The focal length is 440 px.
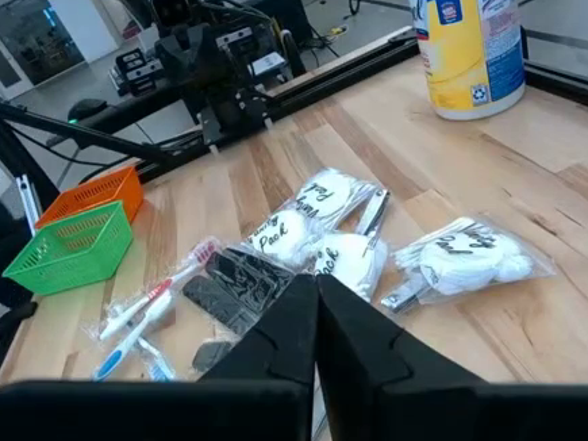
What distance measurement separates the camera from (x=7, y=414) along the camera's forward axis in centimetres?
3.5

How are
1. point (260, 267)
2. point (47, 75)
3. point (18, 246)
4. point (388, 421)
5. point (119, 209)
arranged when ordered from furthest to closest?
point (47, 75) → point (18, 246) → point (119, 209) → point (260, 267) → point (388, 421)

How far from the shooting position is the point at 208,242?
51.0 cm

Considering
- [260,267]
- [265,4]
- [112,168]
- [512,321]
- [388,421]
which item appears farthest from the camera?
[265,4]

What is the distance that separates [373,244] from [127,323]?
0.886 ft

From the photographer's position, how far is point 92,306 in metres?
0.53

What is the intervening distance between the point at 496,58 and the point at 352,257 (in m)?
0.30

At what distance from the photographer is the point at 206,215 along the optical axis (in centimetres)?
60.1

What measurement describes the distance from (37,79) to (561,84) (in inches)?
220.23

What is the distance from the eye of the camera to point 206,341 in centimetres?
41.0

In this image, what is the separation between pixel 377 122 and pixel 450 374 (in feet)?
1.97

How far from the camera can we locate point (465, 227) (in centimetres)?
37.6

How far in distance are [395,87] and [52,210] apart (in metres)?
0.58

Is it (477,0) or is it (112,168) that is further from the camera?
(112,168)

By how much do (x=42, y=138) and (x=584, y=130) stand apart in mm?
839

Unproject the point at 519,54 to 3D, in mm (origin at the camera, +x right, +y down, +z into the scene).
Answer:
(257, -189, 510)

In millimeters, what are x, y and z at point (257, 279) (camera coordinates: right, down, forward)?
(-36, 57, 426)

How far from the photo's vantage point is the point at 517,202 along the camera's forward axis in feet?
1.33

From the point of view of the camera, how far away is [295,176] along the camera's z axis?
595mm

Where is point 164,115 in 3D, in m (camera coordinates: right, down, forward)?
(-0.346, -0.278, 1.149)

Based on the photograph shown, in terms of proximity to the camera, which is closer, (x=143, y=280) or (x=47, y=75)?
(x=143, y=280)

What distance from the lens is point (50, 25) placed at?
469.3 centimetres

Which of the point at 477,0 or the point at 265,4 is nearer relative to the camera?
the point at 477,0
